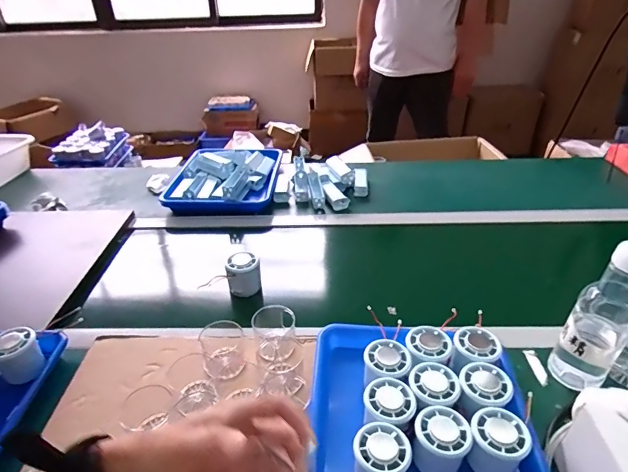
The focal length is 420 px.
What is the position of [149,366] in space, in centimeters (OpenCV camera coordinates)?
(-22.7, 18.0, 56.7)

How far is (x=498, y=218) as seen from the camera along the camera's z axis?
89.6cm

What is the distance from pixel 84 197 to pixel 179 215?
291 millimetres

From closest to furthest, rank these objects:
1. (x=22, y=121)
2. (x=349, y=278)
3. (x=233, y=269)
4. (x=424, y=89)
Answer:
(x=233, y=269)
(x=349, y=278)
(x=424, y=89)
(x=22, y=121)

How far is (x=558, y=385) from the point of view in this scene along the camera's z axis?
0.542 meters

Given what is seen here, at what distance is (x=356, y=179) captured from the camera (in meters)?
0.991

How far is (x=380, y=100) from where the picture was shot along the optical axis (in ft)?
6.486

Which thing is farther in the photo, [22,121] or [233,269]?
[22,121]

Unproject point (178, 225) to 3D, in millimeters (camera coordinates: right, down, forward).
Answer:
(-300, -23, 919)

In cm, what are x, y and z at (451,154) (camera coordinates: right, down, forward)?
(45.3, -26.9, 138.9)

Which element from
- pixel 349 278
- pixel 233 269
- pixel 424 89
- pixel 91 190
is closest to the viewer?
pixel 233 269

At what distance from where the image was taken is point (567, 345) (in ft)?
1.708

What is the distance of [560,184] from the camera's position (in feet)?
3.503

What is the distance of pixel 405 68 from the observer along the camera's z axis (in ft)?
5.970

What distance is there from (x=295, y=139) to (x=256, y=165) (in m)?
1.800

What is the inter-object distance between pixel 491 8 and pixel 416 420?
235.7 cm

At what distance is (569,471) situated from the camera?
1.412 ft

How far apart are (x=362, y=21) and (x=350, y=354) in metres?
1.737

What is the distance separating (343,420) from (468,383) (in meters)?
0.162

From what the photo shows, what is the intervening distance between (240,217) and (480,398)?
0.621 m

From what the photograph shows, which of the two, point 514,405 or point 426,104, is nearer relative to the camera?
point 514,405

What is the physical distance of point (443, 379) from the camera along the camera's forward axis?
487 millimetres

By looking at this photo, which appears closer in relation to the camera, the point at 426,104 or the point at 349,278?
the point at 349,278
